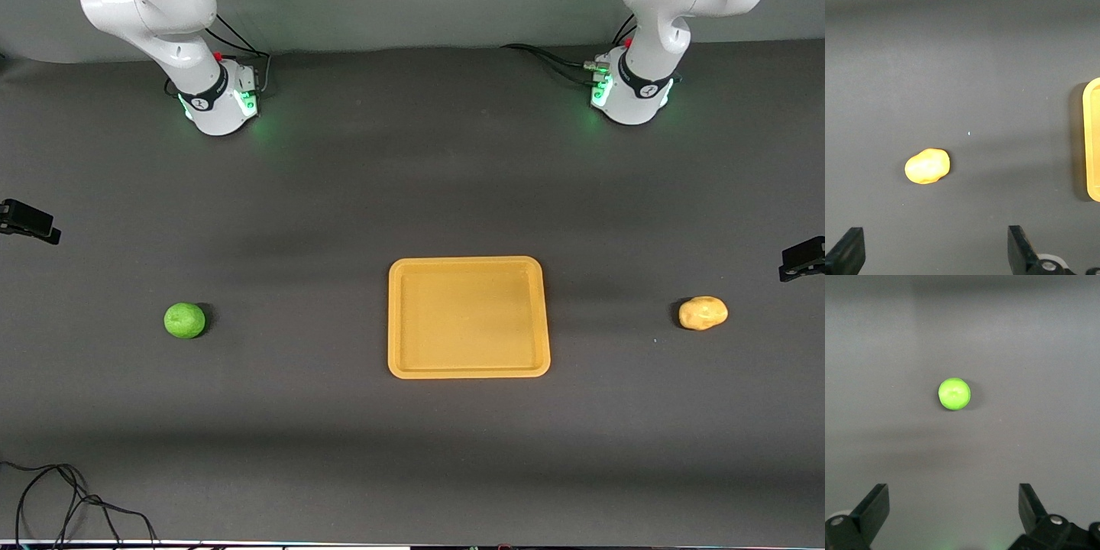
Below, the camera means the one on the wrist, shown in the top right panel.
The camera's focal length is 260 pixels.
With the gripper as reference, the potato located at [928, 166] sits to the left.
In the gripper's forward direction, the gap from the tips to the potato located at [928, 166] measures 36 centimeters.
